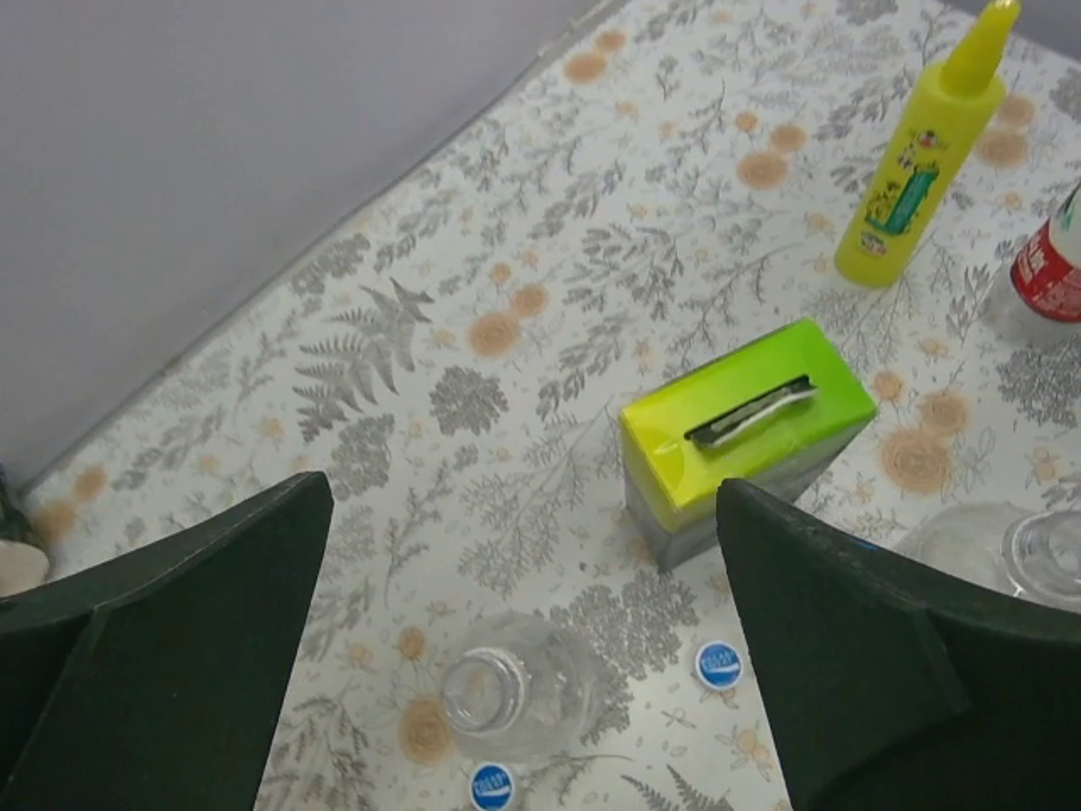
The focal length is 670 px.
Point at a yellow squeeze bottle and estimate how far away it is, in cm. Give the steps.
Position in the image: (958, 92)
Edges: (901, 121), (964, 158)
Span in pixels = √((964 − 901)² + (158 − 121)²) = 73 px
Real span ≈ 4.1 cm
Depth = focal length × real span / span in pixels = 670 × 4.1 / 73 = 37.6 cm
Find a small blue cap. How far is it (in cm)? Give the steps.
Position in the image: (718, 666)
Edges: (718, 642), (718, 690)
Span in pixels = 690 − 642 = 48 px
Real span ≈ 2.7 cm
Depth = focal length × real span / span in pixels = 670 × 2.7 / 48 = 37.7 cm
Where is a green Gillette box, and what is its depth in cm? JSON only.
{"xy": [764, 414], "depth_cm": 27.6}
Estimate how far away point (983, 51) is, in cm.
32.7
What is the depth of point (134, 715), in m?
0.08
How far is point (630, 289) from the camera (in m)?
0.53
